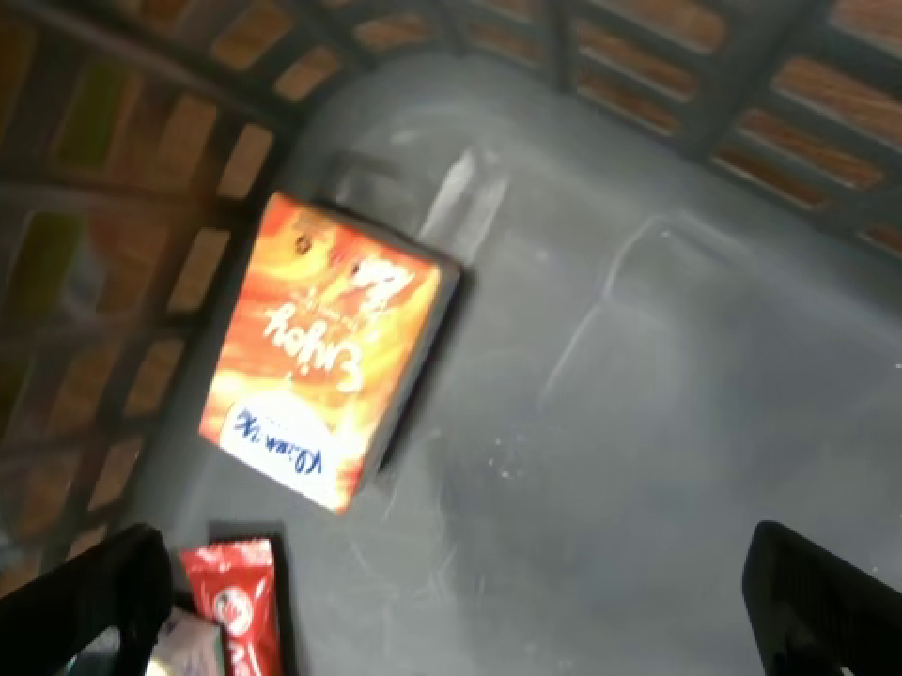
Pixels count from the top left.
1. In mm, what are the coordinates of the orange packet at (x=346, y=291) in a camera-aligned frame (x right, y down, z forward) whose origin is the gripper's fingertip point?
(-28, -46, 65)
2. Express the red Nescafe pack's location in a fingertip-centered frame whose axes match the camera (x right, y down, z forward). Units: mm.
(-74, 47, 108)
